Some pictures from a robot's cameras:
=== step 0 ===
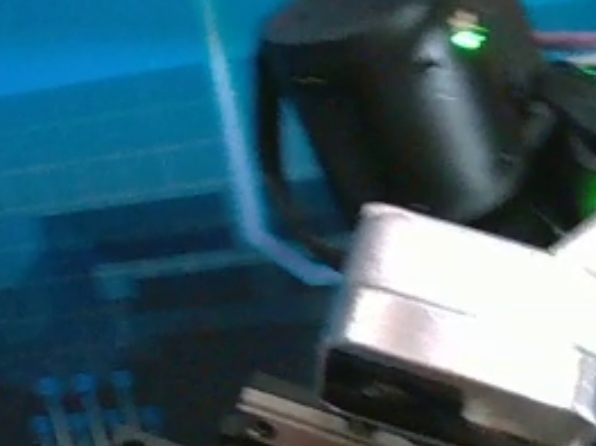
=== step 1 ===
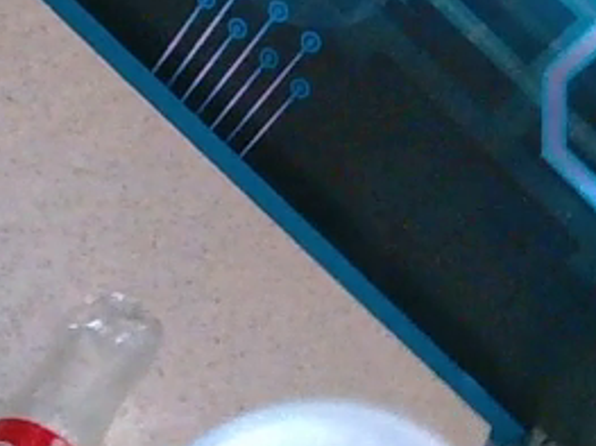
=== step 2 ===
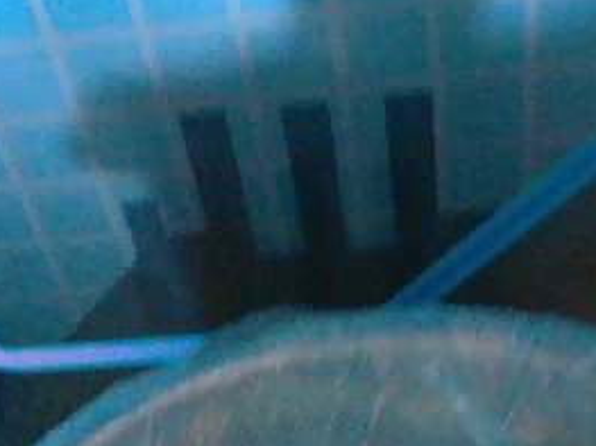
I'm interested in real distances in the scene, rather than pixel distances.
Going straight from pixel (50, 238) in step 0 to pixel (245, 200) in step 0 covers 18.2 centimeters.
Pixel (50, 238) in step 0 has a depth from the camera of 78.5 centimeters.
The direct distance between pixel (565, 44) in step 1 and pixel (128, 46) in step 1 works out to 38.7 centimeters.
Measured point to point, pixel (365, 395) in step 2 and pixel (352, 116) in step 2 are 13.5 centimeters apart.
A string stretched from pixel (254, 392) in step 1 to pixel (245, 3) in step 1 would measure 31.7 centimeters.
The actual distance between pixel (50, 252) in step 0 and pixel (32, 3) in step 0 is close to 21.8 centimeters.
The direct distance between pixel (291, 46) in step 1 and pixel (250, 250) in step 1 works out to 17.2 centimeters.
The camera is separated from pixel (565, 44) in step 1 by 63.4 centimeters.
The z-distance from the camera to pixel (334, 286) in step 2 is 43.4 centimeters.
